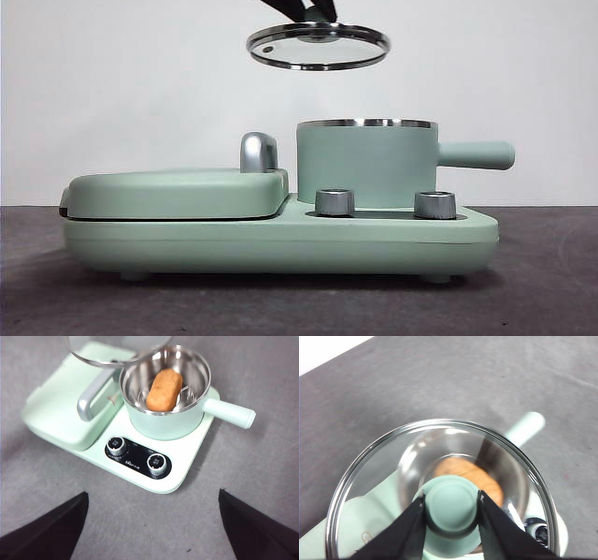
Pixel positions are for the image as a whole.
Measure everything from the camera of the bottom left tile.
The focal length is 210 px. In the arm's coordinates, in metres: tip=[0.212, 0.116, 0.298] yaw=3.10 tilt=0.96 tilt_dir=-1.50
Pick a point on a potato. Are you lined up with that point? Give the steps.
Potato: pixel (165, 390)
Spot straight below the gripper: (177, 556)
Offset right in the picture ≈ -0.001 m
Offset up in the picture ≈ 0.234 m
Picture right, in the arm's axes = (cos(yaw), sin(yaw)) = (cos(3.10), sin(3.10)) = (-0.999, 0.042)
Picture up, in the arm's axes = (-sin(yaw), cos(yaw)) = (-0.042, -0.999)
Move = offset right * picture right + offset up * picture up = -0.001 * (-0.999, 0.042) + 0.234 * (-0.042, -0.999) = (-0.009, -0.234) m
New position = tip + move = (0.212, 0.116) + (-0.009, -0.234) = (0.203, -0.118) m
Distance to move = sqrt((-0.009)^2 + (-0.234)^2) = 0.234 m
Lined up (within 0.02 m)? 0.234 >= 0.02, so no
